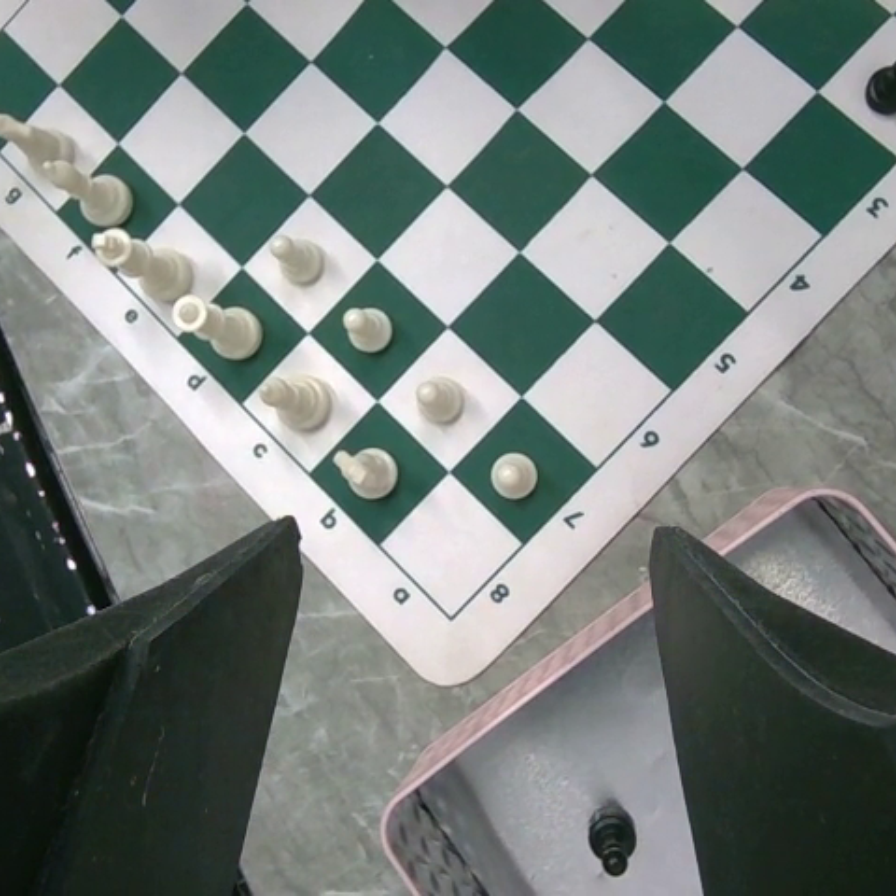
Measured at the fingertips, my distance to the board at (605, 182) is 18 cm.
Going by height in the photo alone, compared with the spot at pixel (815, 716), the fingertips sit higher.
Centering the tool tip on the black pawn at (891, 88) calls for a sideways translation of 14 cm right.
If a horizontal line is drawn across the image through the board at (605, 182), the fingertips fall below it.
